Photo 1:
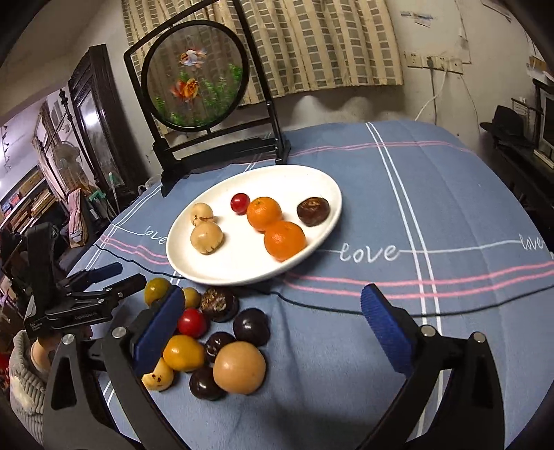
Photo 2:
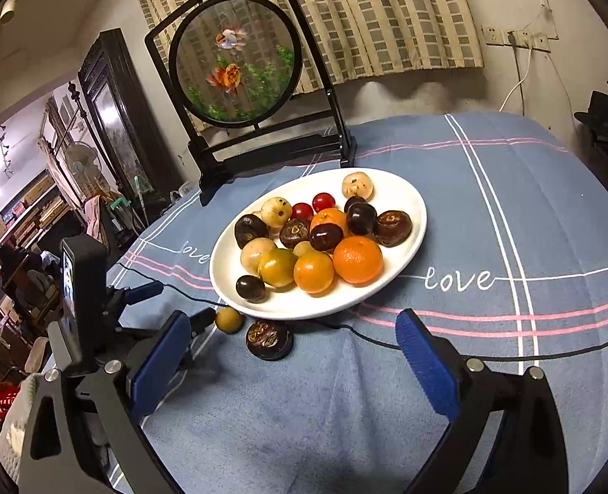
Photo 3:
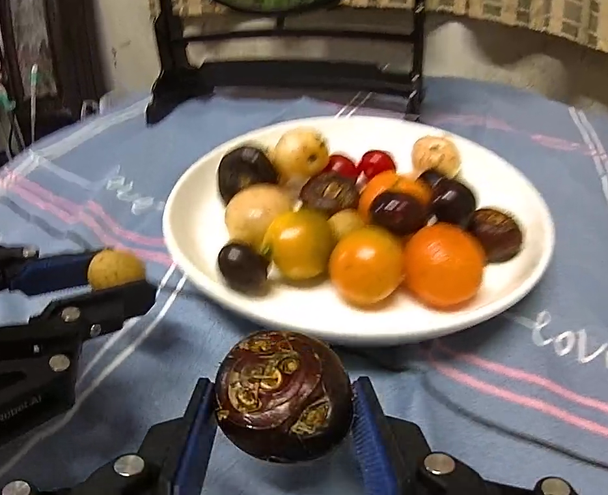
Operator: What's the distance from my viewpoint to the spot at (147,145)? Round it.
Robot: ~42cm
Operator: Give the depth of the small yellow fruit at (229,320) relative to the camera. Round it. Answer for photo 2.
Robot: ~24cm
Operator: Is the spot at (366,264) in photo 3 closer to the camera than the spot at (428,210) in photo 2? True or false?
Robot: True
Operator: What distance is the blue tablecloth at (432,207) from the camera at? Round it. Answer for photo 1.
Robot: ~22cm
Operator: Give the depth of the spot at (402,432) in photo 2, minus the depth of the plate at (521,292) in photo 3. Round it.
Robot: -5cm
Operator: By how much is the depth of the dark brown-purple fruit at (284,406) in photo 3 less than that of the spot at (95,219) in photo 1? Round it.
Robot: 194cm
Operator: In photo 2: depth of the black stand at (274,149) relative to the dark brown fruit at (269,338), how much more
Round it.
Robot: ~31cm
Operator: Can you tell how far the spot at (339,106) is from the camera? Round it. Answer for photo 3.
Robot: ~49cm
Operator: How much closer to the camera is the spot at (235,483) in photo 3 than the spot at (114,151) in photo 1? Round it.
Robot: 104cm
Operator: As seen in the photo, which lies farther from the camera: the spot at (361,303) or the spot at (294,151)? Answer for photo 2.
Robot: The spot at (294,151)
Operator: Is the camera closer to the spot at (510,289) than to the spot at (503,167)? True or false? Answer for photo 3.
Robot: True
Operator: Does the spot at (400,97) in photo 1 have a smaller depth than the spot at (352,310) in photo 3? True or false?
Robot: False
